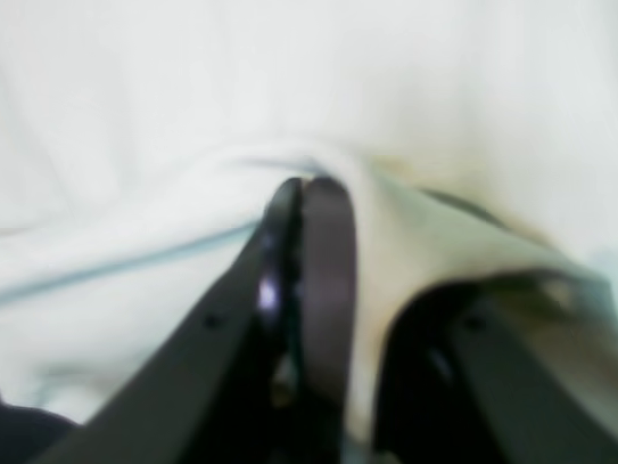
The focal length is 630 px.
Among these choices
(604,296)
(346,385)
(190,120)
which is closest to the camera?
(346,385)

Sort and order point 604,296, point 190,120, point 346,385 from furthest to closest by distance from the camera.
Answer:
1. point 190,120
2. point 604,296
3. point 346,385

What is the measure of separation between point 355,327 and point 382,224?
0.62 inches

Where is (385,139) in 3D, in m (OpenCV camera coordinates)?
(0.019, -0.023, 0.157)

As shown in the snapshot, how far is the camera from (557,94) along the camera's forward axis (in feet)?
0.48

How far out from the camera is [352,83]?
16.4 centimetres

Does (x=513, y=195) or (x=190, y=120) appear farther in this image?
(x=190, y=120)

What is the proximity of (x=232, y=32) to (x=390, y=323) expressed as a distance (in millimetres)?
116

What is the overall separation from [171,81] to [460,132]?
8.7 cm

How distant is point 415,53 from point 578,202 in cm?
5.5

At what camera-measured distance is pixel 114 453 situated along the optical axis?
2.45 inches

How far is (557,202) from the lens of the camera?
0.446 ft

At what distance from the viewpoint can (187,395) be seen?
0.232 feet

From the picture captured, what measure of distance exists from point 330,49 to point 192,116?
1.79 inches

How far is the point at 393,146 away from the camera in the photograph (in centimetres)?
15.5

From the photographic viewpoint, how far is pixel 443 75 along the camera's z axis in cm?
15.5

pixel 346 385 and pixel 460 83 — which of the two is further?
pixel 460 83

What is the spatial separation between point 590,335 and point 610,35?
0.222 feet

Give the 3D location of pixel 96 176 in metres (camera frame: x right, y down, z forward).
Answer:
(-0.065, -0.017, 0.197)

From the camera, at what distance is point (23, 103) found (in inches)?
8.16

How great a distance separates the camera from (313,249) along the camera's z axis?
0.09 m

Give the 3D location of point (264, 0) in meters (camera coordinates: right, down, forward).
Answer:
(-0.011, -0.061, 0.171)

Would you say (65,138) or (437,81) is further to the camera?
(65,138)
